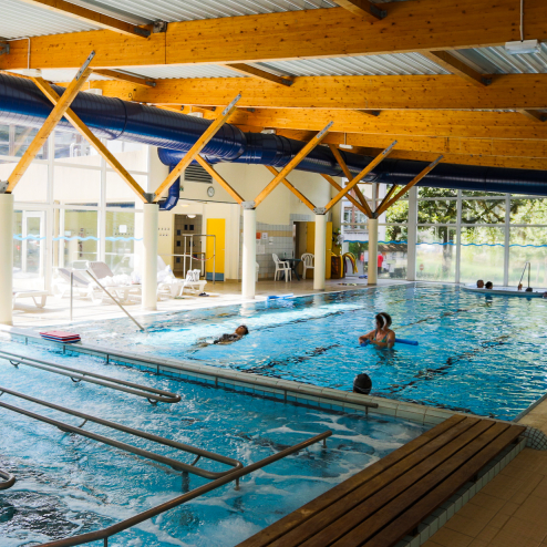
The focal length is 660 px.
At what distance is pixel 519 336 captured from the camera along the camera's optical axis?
40.4 ft

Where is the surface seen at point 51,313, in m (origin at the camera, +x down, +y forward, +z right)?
(0.77, 12.28, -4.24)

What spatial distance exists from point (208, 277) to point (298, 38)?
14344 mm

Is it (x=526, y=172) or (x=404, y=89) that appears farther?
(x=526, y=172)

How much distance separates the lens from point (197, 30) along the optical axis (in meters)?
7.84

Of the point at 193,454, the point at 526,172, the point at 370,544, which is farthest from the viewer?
the point at 526,172

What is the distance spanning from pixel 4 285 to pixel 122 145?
911 cm

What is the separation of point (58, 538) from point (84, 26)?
6.77 m

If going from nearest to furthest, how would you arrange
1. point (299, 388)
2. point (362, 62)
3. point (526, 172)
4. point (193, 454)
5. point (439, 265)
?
point (193, 454) → point (299, 388) → point (362, 62) → point (526, 172) → point (439, 265)

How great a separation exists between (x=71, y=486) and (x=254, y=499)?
135 centimetres

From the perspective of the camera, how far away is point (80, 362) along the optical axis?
875 centimetres

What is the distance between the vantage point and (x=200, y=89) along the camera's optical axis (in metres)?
12.0

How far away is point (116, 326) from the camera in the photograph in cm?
1109

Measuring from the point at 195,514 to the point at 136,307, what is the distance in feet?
30.8

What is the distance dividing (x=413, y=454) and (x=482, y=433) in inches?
34.7

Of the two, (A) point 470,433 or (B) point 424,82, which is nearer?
(A) point 470,433

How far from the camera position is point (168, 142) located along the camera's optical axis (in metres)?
12.7

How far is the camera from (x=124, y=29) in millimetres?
7928

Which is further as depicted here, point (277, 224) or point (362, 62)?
point (277, 224)

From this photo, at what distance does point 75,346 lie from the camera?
926 cm

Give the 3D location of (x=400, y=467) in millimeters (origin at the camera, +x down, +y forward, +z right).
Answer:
(1329, 4687, 860)

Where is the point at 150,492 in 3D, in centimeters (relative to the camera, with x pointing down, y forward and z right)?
(158, 478, -90)

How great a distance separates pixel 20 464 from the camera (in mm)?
5155
